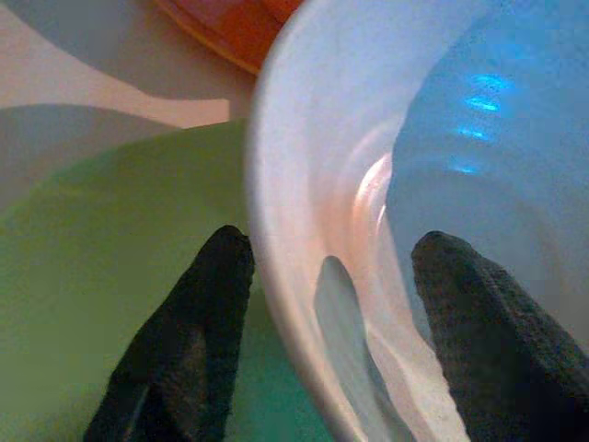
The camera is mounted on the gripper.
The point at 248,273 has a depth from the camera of 9 cm.
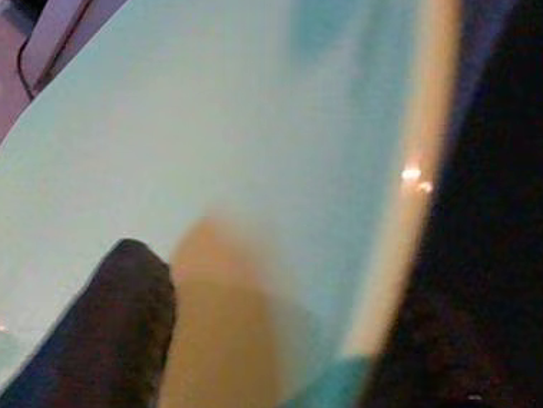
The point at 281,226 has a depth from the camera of 10 cm.
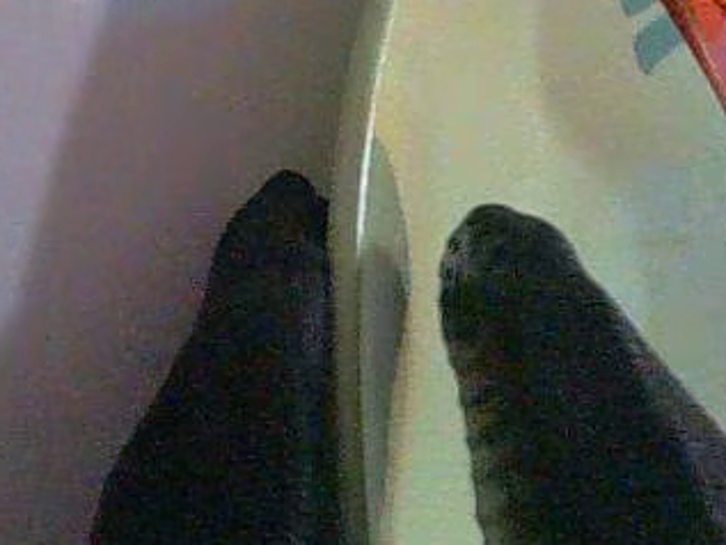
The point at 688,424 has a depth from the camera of 7 cm.
